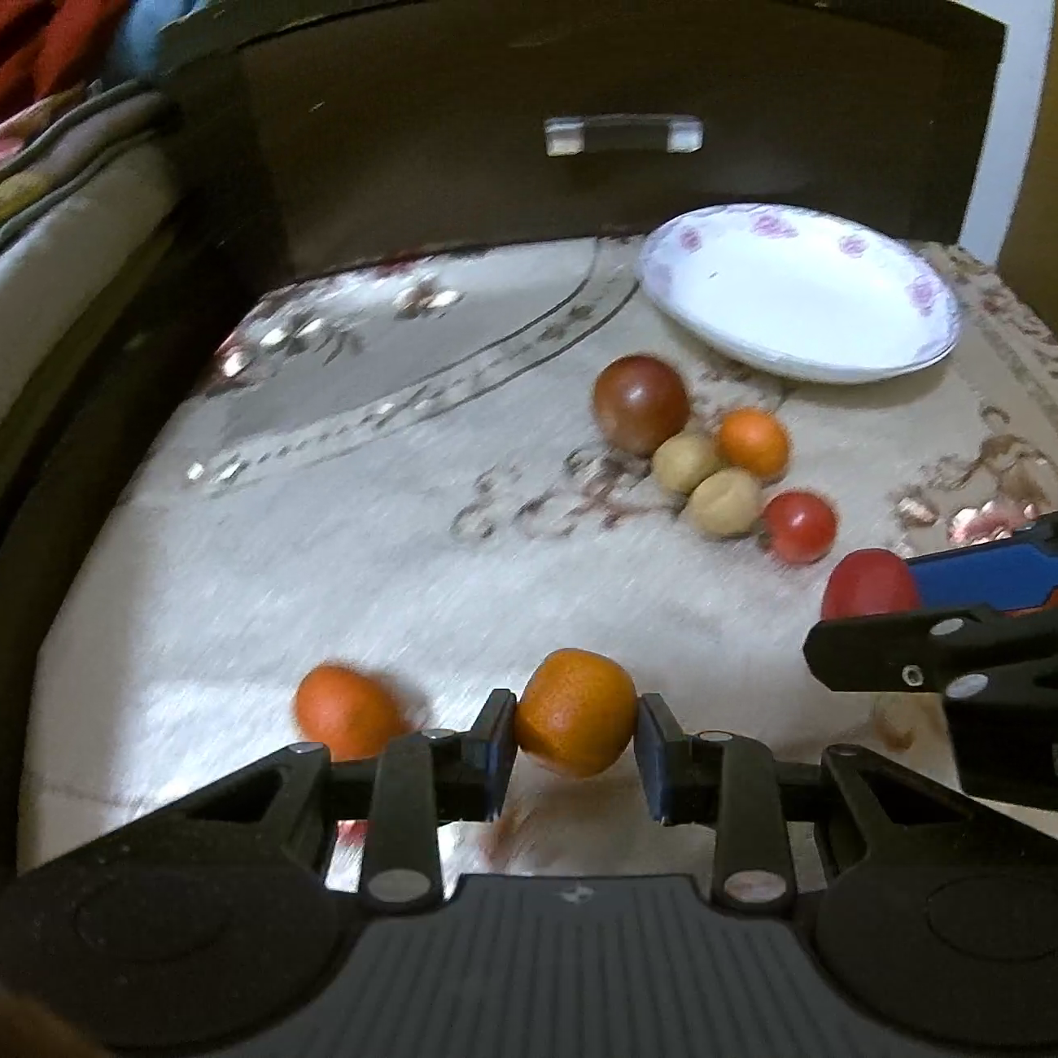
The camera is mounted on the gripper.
A gripper closing on the orange fruit at <577, 703> needs an opening of about 0.028 metres.
Looking through the camera, the orange fruit at <577, 703> is about 0.138 metres away.
From the viewpoint of this photo, the white flowered plate is 0.324 metres away.
